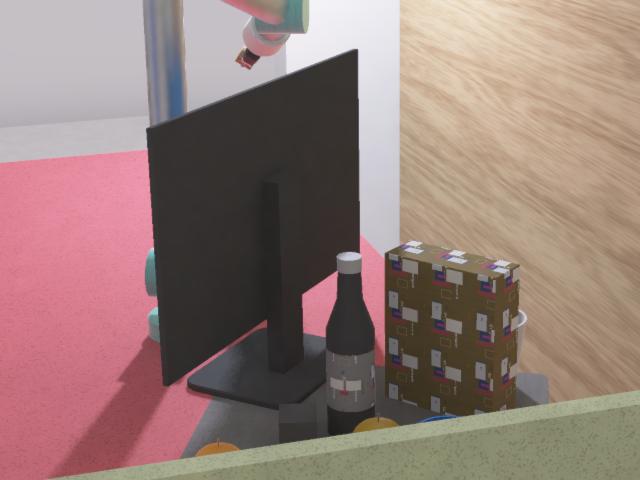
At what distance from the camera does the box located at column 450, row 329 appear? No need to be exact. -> approximately 1.6 m
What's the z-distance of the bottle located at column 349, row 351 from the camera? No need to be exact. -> approximately 1.5 m
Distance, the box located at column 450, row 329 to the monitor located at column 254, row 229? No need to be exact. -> approximately 0.3 m
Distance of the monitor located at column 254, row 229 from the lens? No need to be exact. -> approximately 1.7 m
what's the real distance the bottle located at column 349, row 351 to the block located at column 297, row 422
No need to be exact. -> approximately 0.1 m
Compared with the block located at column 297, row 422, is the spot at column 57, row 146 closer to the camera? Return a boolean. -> false
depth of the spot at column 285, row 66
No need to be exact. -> approximately 3.1 m
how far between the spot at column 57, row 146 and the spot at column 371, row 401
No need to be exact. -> approximately 4.0 m
